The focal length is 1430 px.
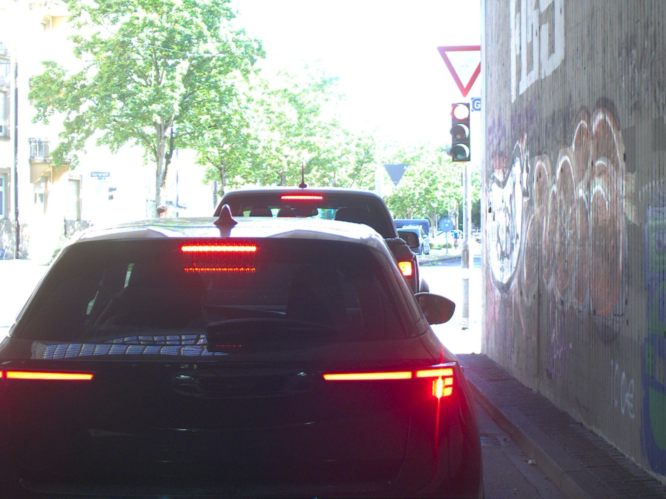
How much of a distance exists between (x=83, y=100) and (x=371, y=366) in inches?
2050

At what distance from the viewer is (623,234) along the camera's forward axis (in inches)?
355

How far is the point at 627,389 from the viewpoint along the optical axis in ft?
29.4

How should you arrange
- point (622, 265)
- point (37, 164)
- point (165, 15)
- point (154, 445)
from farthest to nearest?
point (37, 164), point (165, 15), point (622, 265), point (154, 445)

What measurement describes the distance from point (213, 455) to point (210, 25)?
5285cm

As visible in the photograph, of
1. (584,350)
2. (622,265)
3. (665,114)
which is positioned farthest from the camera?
(584,350)

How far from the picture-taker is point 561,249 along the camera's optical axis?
37.3 ft

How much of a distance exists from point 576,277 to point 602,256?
946mm

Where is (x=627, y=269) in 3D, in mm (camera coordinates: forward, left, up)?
(8833, -1828, -124)

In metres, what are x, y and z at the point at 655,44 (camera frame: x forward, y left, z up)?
(8.05, -1.83, 1.15)

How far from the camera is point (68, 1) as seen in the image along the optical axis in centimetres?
6206

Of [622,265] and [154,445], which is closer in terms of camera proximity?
[154,445]

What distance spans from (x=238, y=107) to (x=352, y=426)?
51.9 meters

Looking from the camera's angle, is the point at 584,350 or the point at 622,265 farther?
the point at 584,350

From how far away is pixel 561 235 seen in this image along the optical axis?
1137 centimetres

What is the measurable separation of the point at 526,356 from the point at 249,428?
923cm

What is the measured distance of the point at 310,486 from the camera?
166 inches

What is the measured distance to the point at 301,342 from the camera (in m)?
4.44

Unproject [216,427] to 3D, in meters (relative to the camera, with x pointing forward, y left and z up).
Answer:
(4.24, 0.34, -0.53)

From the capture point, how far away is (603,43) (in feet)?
31.5

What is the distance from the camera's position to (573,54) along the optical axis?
10.8 metres

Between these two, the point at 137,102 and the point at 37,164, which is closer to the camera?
the point at 137,102

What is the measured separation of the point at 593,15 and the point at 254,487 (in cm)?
646
